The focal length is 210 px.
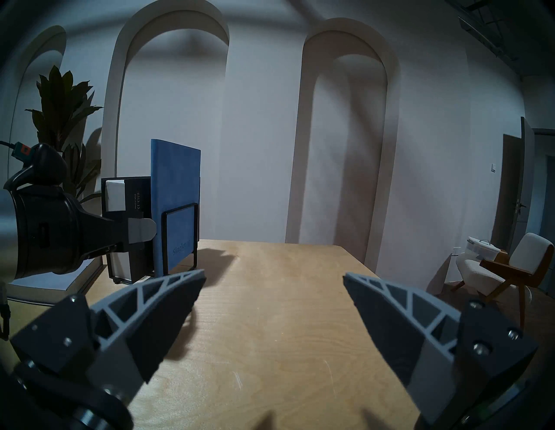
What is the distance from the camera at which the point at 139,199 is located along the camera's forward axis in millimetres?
273

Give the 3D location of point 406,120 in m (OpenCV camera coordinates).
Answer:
(1.013, -0.721, 1.487)

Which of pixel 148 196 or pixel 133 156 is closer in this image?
pixel 148 196

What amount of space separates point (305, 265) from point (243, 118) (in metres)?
1.154

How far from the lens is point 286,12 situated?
1.233 m

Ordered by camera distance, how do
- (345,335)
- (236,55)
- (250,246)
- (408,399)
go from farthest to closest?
(236,55), (250,246), (345,335), (408,399)

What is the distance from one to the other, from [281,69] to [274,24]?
334 millimetres

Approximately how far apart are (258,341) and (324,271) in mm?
262

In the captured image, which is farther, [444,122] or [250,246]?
[444,122]

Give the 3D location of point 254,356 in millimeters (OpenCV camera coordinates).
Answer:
(-24, 168, 235)

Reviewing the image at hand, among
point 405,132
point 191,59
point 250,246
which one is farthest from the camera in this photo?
point 405,132

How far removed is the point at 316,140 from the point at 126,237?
63.83 inches

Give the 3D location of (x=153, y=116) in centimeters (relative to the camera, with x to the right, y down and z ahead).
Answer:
(-87.4, -71.2, 141.5)

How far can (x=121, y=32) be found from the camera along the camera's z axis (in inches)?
43.30

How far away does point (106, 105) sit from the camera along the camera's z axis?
1197 mm

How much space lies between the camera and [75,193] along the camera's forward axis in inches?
43.17

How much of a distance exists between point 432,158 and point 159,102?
2154mm

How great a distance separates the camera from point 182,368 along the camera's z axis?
20.5cm

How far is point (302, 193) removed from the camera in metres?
1.676

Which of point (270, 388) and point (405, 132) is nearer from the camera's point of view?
point (270, 388)

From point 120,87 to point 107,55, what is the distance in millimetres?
255

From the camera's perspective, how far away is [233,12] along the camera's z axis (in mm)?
1187

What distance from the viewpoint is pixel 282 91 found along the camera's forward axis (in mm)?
1337
